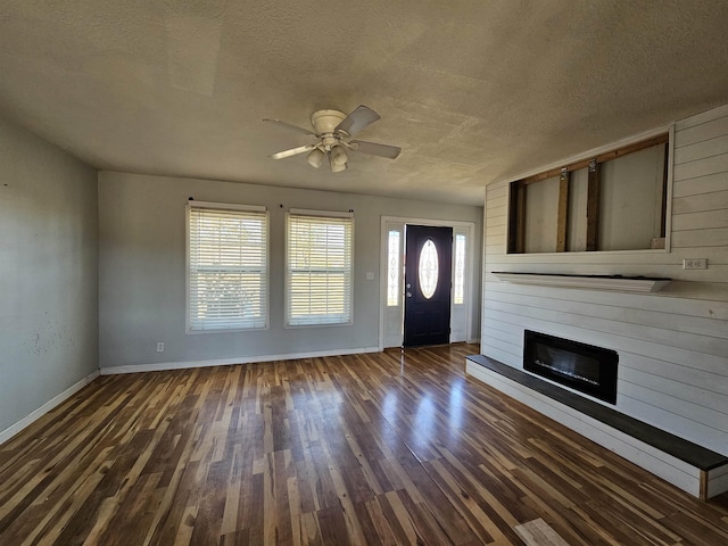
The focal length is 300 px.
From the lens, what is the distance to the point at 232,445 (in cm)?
245

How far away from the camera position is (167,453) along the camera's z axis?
7.65 ft

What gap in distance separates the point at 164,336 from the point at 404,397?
3.28 metres

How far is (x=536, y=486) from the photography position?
6.70ft

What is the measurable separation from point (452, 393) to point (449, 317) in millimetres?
2312

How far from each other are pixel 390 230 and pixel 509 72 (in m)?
3.50

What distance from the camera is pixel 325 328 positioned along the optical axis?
4801 millimetres

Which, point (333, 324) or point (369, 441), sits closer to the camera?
point (369, 441)

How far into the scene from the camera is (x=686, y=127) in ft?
7.48

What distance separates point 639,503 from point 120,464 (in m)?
3.54

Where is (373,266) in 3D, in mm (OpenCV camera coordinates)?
(163, -105, 5074)

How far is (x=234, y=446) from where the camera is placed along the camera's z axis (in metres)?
2.43

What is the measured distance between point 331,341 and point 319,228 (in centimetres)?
182

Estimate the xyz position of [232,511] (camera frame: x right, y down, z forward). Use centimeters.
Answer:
(-78, 142, 179)

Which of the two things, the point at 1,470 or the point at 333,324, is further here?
the point at 333,324

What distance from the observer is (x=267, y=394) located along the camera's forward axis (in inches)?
134

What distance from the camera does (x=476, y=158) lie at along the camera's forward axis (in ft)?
10.4

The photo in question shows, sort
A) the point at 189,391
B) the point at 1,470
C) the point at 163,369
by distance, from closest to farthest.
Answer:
the point at 1,470 → the point at 189,391 → the point at 163,369

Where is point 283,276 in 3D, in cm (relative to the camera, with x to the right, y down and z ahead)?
(-121, 6, 454)

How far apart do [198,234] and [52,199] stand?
4.70 ft

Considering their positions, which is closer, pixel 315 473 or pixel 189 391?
pixel 315 473

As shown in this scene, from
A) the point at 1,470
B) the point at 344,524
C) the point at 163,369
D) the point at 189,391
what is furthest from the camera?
the point at 163,369

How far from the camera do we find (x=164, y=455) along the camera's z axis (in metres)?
2.30
